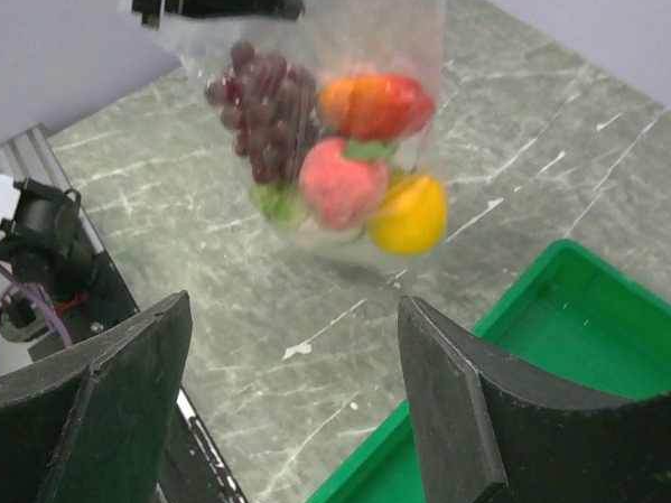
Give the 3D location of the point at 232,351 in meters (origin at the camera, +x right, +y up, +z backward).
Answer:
(-0.113, -0.109, -0.530)

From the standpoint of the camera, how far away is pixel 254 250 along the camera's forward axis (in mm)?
591

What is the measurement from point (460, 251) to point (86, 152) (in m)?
0.543

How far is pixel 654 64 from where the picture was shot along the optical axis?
2.119 feet

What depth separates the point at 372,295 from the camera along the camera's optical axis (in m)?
0.551

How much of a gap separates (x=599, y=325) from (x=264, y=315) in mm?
356

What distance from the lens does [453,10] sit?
0.790 meters

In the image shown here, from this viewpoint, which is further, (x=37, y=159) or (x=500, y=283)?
(x=37, y=159)

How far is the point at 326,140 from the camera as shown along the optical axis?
0.392 meters

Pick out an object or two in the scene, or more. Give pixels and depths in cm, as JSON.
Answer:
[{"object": "yellow lemon", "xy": [409, 215], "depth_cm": 41.1}, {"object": "green leaf", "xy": [371, 150], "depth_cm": 38.9}, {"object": "red-orange oblong fruit", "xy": [375, 103], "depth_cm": 36.5}]

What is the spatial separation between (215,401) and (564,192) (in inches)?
18.73

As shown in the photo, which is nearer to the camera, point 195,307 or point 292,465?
point 292,465

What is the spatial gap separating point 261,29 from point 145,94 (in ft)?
1.584

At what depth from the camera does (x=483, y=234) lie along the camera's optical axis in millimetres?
582

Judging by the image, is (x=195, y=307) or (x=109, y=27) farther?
(x=109, y=27)

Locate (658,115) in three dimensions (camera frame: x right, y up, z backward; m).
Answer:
(0.425, 0.179, -0.653)

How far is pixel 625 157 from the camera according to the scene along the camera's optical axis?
624mm

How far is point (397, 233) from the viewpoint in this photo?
421 mm
